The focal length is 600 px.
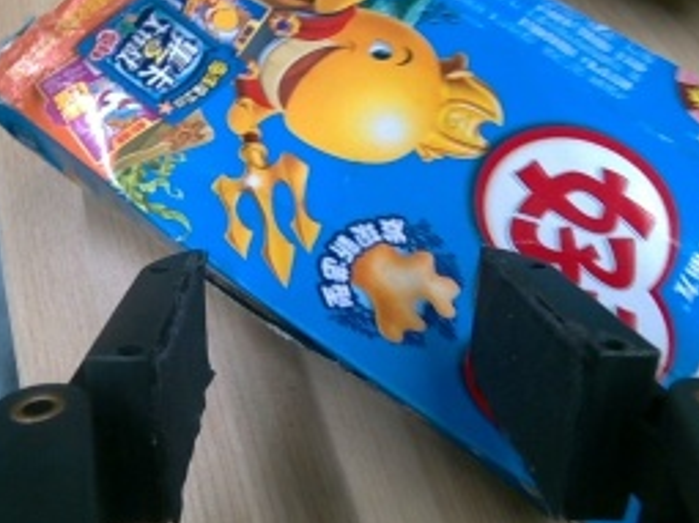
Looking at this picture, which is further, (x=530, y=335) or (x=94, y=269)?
(x=94, y=269)

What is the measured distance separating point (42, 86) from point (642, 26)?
170 mm

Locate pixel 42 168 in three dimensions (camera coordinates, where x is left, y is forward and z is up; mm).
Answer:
(86, 158, 26)

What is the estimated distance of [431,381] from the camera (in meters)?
0.110

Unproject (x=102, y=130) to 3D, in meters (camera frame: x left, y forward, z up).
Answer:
(0.055, 0.127, 0.029)

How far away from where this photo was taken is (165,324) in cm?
7.6

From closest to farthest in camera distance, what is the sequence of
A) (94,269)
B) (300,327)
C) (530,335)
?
(530,335)
(300,327)
(94,269)

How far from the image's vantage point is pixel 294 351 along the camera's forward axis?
0.462ft

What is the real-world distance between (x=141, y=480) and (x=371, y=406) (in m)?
0.073

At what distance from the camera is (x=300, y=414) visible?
0.135 m

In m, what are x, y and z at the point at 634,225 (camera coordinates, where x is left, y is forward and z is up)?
(-0.060, 0.132, 0.008)

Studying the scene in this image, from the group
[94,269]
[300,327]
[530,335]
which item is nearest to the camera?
[530,335]

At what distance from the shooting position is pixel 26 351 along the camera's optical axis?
0.138m

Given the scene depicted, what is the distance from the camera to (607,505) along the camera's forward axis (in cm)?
7.7

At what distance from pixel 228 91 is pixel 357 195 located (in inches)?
1.50

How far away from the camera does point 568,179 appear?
13.5cm

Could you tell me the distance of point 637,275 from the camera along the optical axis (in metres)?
0.128

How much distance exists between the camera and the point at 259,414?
13.4cm

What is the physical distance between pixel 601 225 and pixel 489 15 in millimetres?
59

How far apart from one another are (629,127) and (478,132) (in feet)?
0.113

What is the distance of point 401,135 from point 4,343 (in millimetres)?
149

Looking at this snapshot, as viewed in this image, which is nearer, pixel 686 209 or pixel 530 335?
pixel 530 335

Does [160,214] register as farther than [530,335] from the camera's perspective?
Yes
